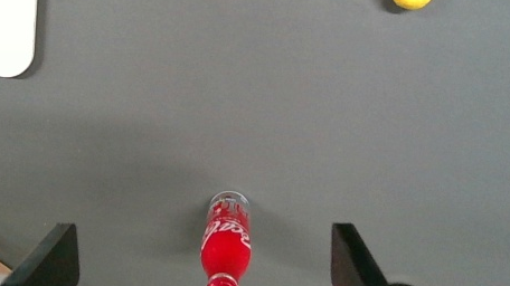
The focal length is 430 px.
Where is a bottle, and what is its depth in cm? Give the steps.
Location: (225, 242)
Endpoints: (200, 253), (251, 253)
Apparent size = 251 − 200 = 51 px
Actual size ≈ 5.0 cm
Depth = focal length × actual size / apparent size = 430 × 5.0 / 51 = 42.2 cm
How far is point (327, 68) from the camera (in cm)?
52.0
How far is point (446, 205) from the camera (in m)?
0.538
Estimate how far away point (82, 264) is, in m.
0.560
